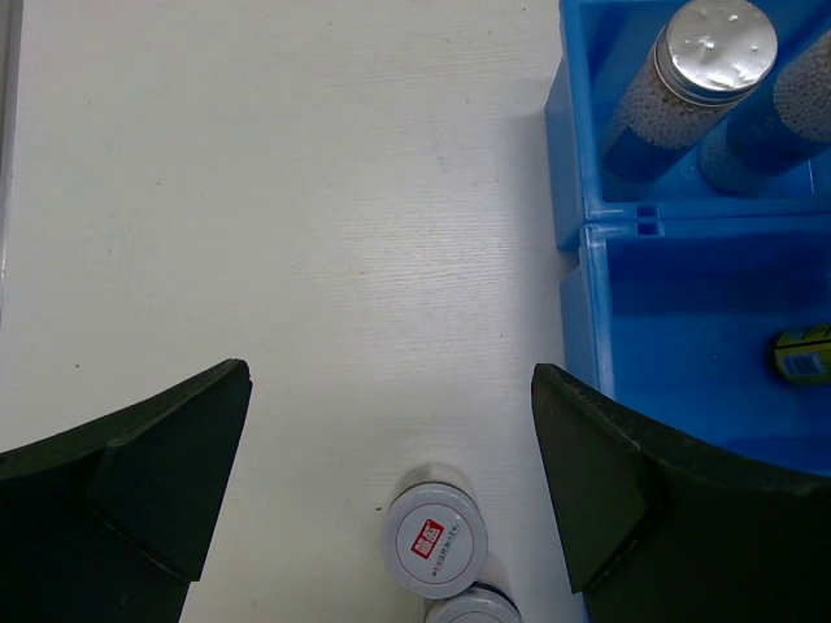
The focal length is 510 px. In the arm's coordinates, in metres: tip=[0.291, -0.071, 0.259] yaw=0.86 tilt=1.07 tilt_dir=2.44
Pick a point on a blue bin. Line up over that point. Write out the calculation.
Blue bin: at (610, 35)
Spot straight below the gripper: (403, 396)
Offset right in the image: about 0.141 m
Offset up in the image: about 0.239 m
Image right, in the arm's axes = (cos(yaw), sin(yaw)) = (cos(0.86), sin(0.86)) = (0.652, 0.758)
Image up, in the arm's axes = (-sin(yaw), cos(yaw)) = (-0.758, 0.652)
Move = offset right * image right + offset up * image up = 0.141 * (0.652, 0.758) + 0.239 * (-0.758, 0.652) = (-0.089, 0.263) m
Target = tip + move = (0.291, -0.071) + (-0.089, 0.263) = (0.202, 0.192) m
Length of the move = sqrt((-0.089)^2 + 0.263^2) = 0.278 m
Lined up already (within 0.02 m)? 0.278 >= 0.02, so no
